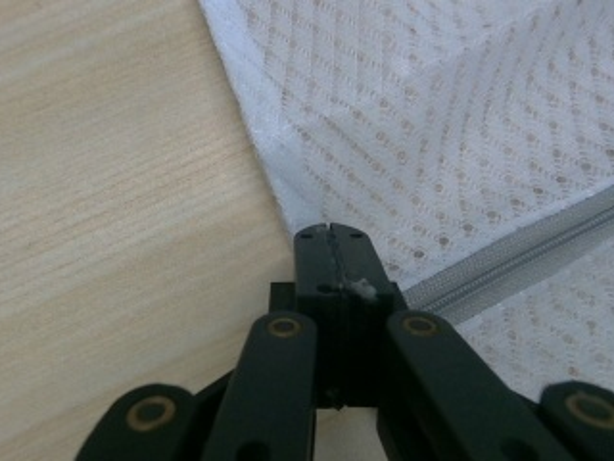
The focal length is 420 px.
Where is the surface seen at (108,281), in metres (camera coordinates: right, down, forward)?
(-0.053, 0.014, 0.109)

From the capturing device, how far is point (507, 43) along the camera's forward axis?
0.128 m

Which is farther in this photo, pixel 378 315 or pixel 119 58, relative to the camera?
pixel 119 58

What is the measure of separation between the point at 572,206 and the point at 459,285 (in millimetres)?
43

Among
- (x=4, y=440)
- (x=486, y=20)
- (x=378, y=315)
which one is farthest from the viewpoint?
(x=486, y=20)

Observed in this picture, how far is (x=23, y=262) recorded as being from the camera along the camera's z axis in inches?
4.19

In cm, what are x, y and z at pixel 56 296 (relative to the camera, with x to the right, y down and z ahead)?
(-6.6, 1.7, 10.7)

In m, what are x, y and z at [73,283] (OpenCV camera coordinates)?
(-0.061, 0.014, 0.108)

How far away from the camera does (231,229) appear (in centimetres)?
11.4

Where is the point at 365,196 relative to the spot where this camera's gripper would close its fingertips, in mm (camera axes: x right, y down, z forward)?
(10, -17, 3)

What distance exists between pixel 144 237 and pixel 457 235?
0.087 meters

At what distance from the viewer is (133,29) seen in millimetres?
116

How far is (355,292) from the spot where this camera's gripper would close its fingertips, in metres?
0.039

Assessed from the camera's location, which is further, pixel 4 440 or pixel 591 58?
pixel 591 58

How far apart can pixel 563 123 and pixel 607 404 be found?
100mm

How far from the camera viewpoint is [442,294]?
117 mm

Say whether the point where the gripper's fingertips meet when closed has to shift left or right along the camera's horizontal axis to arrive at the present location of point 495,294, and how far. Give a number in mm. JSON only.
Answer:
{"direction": "right", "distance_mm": 48}

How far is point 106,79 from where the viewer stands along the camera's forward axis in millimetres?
113

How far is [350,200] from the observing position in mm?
118

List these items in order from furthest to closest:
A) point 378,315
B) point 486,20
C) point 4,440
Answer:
point 486,20
point 4,440
point 378,315

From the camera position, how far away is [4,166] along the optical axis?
0.355 feet

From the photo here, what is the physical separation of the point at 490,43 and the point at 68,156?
0.415 feet

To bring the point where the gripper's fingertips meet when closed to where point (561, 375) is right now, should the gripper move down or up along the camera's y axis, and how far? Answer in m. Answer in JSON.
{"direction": "down", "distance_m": 0.033}

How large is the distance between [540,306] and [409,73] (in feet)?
0.257

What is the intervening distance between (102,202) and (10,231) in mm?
25

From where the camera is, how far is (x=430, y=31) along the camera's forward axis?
0.411 feet
